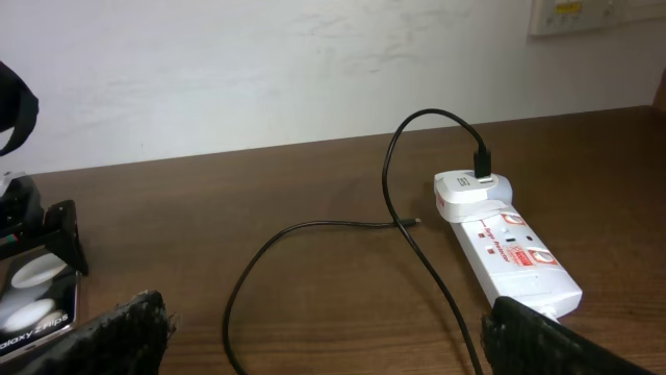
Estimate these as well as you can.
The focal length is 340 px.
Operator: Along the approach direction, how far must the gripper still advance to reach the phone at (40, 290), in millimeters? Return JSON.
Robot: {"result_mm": 202}
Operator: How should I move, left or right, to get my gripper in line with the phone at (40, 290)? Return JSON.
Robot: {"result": "left"}
